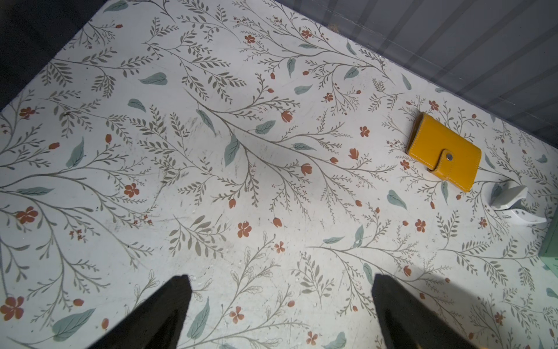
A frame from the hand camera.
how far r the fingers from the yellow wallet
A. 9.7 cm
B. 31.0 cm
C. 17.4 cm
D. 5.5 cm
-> B.
